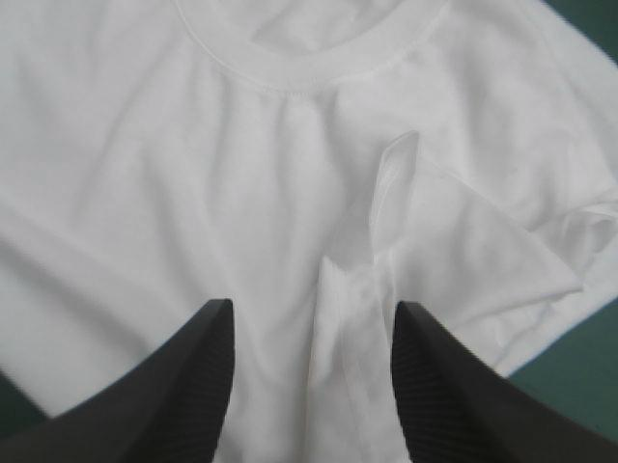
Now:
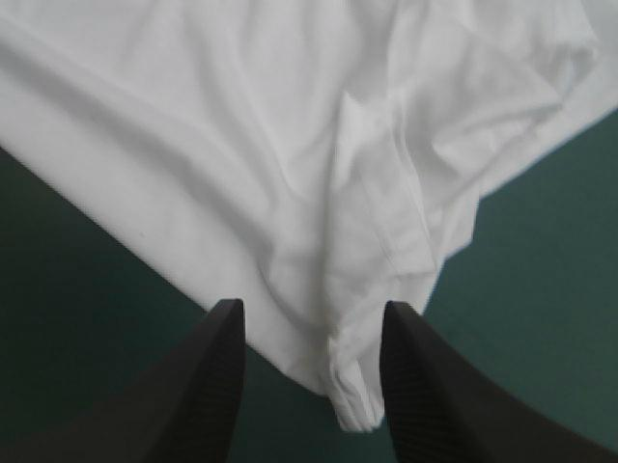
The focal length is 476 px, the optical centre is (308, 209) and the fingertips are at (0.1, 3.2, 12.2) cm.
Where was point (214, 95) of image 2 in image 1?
[176, 254]
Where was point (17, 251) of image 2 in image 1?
out of view
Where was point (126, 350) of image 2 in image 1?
out of view
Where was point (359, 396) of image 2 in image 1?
out of view
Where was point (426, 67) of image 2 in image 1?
[417, 227]
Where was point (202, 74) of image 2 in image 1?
[162, 229]
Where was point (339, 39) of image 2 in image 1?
[318, 193]
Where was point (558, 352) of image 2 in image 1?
out of view
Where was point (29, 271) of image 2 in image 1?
out of view
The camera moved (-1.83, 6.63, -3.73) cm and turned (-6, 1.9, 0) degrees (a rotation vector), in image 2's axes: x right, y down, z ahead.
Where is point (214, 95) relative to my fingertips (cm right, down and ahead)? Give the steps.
In image 1: (176, 254)
Lens distortion: small
Without the rotation = (176, 254) rotated by (6, -1.9, 0) degrees = (159, 204)
Shift in y = 204 − 95 = 109 px
Pixels from centre = 204 − 209 = -5 px
Depth = (focal length × move down − pixels from centre × move ahead) / shift = (476 × 6.63 − (-5) × (-3.73)) / 109 = (3155.88 − 18.65) / 109 = 3137.23 / 109 = 28.8 cm
Right of the camera = (x − centre x) × depth / focal length = (214 − 308) × 28.8 / 476 = -5.7 cm
Down from the camera = (y − centre y) × depth / focal length = (95 − 209) × 28.8 / 476 = -6.9 cm
Offset = (right, down, depth) − fingertips = (-5.7, -6.9, 28.8) − (0.1, 3.2, 12.2) = (-5.8, -10.1, 16.6) cm
Would closing now pinch that exact spot? no
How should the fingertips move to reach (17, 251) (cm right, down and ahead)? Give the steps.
In image 1: out of view, so can't triangulate
Estimated depth ≈ 27.4 cm
Right of the camera ≈ -16.5 cm
Down from the camera ≈ 2.4 cm
Offset = (right, down, depth) − fingertips = (-16.5, 2.4, 27.4) − (0.1, 3.2, 12.2) = (-16.6, -0.8, 15.2) cm
Would closing now pinch that exact spot? no
